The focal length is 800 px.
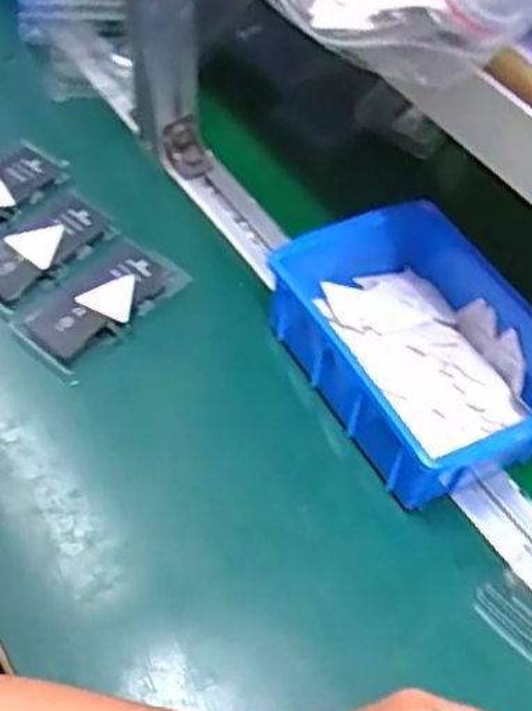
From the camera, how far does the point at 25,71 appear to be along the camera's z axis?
32.09 inches

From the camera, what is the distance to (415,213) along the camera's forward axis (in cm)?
61.1

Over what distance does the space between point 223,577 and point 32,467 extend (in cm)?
15.3

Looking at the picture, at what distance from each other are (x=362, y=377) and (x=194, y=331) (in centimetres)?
14.3

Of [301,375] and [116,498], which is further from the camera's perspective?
[301,375]

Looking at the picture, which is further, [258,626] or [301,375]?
[301,375]

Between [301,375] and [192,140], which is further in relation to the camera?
[192,140]

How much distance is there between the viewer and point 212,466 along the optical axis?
0.534 meters

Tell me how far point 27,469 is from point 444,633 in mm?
293

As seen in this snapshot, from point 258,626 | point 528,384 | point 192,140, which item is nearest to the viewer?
point 258,626

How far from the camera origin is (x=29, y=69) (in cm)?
81.4

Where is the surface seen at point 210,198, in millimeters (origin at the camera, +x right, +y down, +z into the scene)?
(-49, -126, 710)

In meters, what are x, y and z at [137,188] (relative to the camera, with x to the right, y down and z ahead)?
(-0.112, -0.137, 0.715)

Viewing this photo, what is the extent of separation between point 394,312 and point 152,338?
0.175m

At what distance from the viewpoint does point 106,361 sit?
591mm

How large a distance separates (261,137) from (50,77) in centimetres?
21.9

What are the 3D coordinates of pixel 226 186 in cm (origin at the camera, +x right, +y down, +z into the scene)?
(-3.7, -13.8, 71.9)

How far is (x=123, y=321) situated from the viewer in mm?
608

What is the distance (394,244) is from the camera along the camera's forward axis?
2.021 feet

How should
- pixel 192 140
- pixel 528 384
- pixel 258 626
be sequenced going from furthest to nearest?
pixel 192 140, pixel 528 384, pixel 258 626

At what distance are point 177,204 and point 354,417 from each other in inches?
11.01

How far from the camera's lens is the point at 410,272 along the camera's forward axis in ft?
2.054

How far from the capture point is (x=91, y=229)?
66.2cm
